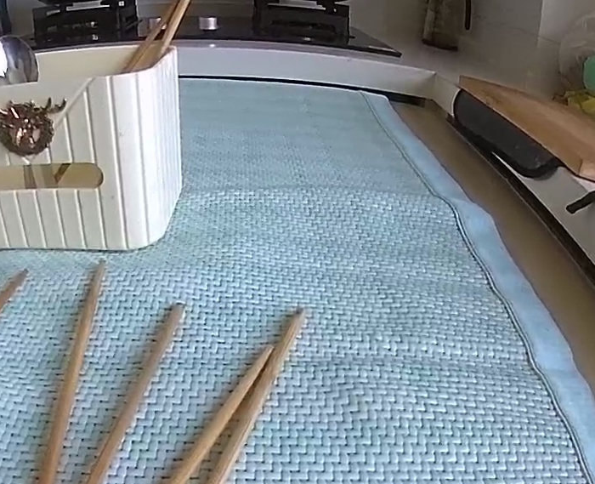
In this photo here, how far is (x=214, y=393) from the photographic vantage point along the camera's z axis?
246mm

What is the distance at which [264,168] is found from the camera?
506mm

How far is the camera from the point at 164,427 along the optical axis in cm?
22.3

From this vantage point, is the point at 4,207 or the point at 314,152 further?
the point at 314,152

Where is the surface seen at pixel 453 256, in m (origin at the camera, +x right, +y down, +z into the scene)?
(0.124, 0.005, 0.405)

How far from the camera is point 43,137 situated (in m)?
0.302

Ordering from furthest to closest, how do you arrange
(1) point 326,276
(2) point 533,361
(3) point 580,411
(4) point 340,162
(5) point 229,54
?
(5) point 229,54 → (4) point 340,162 → (1) point 326,276 → (2) point 533,361 → (3) point 580,411

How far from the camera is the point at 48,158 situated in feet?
1.020

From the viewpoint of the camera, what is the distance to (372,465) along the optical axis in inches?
8.75

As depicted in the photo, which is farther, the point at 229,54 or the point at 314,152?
the point at 229,54

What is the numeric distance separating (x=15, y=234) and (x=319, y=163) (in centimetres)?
30.4

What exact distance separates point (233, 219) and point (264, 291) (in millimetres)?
98

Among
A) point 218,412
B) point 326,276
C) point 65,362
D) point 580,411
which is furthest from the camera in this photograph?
point 326,276

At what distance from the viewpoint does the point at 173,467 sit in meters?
0.204

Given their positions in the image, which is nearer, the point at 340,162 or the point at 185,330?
the point at 185,330

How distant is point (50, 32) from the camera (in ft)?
3.057

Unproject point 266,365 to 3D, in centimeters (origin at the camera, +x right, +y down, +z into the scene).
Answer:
(-1.6, 6.3, 26.3)

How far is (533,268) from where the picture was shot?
0.419m

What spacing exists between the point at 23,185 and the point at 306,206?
220 mm

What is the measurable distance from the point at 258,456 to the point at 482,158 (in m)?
0.553

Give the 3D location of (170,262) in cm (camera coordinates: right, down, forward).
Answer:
(-8.3, 1.3, 33.6)

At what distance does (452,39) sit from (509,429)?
1180 mm

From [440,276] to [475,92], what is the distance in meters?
0.397
